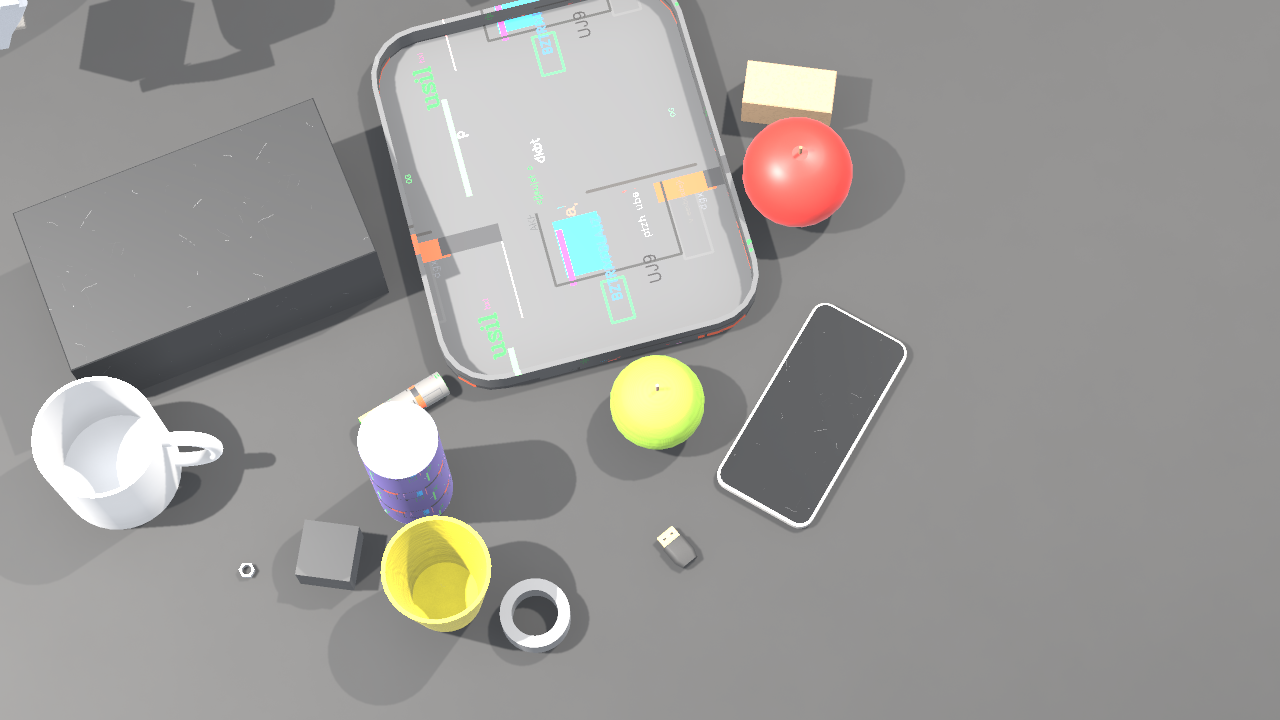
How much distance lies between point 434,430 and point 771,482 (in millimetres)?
257

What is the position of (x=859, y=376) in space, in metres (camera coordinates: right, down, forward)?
(0.155, 0.012, 1.815)

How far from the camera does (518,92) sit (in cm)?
188.8

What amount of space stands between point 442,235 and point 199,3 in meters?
0.263

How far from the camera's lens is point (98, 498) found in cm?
171.1

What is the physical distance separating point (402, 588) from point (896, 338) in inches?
15.54

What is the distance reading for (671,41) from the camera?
1899 millimetres

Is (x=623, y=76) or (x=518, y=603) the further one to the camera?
(x=623, y=76)

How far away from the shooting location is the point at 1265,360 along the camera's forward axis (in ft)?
5.986

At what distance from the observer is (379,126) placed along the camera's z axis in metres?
1.884

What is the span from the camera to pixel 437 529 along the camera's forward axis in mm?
1725

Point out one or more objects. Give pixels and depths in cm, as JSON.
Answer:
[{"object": "block", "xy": [329, 555], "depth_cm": 175.7}, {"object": "phone", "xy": [811, 415], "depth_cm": 180.6}]

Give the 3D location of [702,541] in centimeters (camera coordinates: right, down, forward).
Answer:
(4.4, 12.7, 178.8)

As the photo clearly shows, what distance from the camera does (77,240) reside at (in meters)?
1.765

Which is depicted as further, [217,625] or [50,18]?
[50,18]

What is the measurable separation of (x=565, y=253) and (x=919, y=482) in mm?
303

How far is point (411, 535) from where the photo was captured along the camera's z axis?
67.71 inches
